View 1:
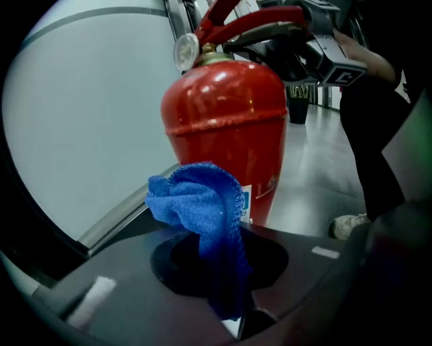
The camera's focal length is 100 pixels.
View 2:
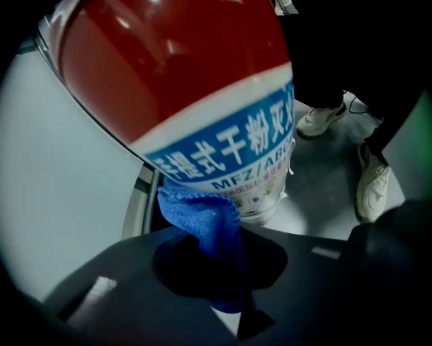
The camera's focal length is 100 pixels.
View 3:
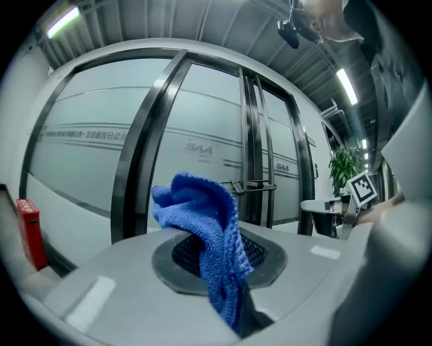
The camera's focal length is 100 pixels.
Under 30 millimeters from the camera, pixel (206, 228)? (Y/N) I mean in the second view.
N
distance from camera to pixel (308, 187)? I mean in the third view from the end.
Around 424 millimeters.
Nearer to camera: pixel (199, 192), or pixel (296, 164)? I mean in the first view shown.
I'd say pixel (199, 192).
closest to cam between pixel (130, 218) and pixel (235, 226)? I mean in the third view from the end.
Pixel (235, 226) is in front.
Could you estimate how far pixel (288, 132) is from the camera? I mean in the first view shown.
The depth is 1082 millimeters.
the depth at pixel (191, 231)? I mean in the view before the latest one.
69 millimeters from the camera.
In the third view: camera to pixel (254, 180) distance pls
About 765 millimeters.
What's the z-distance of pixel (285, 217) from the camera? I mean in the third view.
Its depth is about 824 millimeters.
